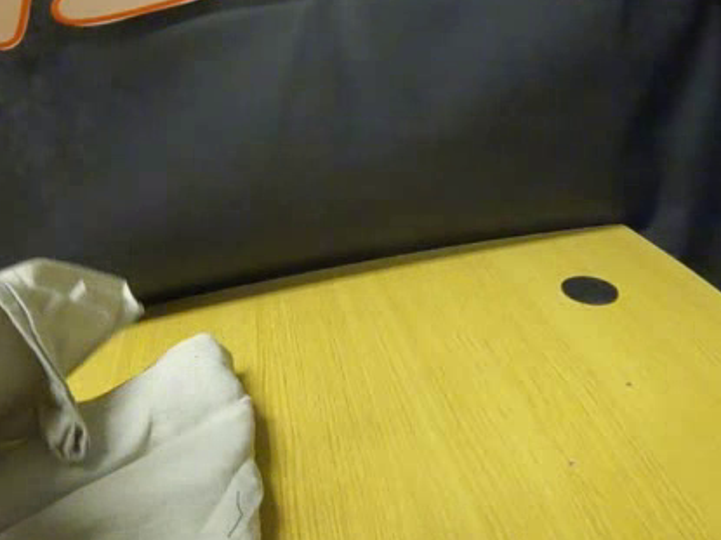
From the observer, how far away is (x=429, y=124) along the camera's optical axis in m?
0.523

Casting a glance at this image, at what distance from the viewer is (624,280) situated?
0.539m

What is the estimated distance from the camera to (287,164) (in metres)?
0.512

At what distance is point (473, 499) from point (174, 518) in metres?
0.175

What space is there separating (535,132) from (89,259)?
0.475 m

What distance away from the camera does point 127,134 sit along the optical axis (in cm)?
45.8

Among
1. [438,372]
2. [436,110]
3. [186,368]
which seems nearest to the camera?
[186,368]

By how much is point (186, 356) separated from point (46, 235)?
0.765 feet

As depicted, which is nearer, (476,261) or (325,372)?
(325,372)

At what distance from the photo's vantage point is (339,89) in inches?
19.32

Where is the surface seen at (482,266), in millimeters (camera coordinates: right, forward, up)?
(129, 583, 8)

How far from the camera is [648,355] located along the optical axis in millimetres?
425

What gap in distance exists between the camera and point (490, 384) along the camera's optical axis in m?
0.405

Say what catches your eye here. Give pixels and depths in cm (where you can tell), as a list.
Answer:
- wall [357,103]: 49.9 cm
- trousers [42,485]
- table [615,485]: 29.6 cm

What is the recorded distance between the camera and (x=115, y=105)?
1.454 feet

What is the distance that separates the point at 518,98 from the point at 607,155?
13.9 centimetres

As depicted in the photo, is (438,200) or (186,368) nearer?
(186,368)

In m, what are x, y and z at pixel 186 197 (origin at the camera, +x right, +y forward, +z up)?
(-0.158, 0.502, 0.082)
